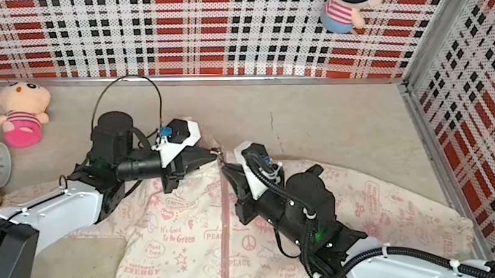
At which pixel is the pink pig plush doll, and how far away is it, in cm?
(24, 106), 110.3 cm
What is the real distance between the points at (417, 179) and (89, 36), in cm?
87.3
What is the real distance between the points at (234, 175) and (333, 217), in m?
0.18
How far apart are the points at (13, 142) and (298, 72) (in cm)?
78.1
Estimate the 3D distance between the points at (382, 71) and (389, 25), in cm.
15.9
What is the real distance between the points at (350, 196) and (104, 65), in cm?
73.2
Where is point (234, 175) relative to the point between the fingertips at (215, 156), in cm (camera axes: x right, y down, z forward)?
3.2, 3.0, -2.5
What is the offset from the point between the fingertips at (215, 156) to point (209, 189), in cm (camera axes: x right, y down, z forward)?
-0.7, 6.8, 6.3
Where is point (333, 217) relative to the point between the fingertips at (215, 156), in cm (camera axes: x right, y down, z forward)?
16.5, 8.0, -14.3
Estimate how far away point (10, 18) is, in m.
1.12
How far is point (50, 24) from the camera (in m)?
1.14
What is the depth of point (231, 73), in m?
1.29
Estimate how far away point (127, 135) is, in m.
0.71
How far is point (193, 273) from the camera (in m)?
0.90
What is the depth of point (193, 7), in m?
1.12
